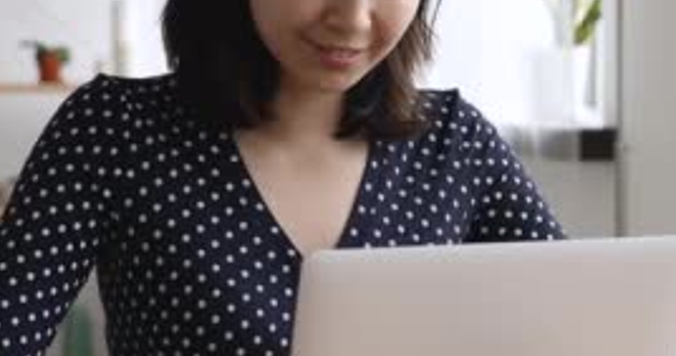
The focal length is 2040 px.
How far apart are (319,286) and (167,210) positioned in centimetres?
59

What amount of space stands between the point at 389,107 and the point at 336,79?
17cm

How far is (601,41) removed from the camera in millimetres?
4349

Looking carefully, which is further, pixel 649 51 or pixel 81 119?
pixel 649 51

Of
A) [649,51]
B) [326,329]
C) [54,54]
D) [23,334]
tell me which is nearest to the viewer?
[326,329]

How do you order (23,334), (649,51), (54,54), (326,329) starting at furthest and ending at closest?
(54,54)
(649,51)
(23,334)
(326,329)

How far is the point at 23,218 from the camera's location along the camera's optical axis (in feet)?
5.63

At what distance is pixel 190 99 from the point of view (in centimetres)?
183

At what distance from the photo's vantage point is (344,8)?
5.43ft

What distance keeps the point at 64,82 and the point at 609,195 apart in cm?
174

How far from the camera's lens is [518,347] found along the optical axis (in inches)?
49.8

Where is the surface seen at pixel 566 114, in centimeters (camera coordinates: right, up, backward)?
(50, 14, -442)

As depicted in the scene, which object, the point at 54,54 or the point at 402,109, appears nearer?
the point at 402,109

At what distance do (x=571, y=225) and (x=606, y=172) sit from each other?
20cm

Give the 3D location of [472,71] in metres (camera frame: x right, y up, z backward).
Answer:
(0.30, 0.24, -4.58)

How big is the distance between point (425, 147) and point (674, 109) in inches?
79.9

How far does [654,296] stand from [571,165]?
10.3 ft

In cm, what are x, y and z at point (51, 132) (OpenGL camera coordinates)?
(-25, 4, -178)

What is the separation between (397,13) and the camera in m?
1.69

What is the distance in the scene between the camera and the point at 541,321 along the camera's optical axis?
50.0 inches

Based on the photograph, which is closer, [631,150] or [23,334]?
[23,334]

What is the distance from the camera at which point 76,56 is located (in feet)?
18.6

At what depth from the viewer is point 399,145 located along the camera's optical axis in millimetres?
1906
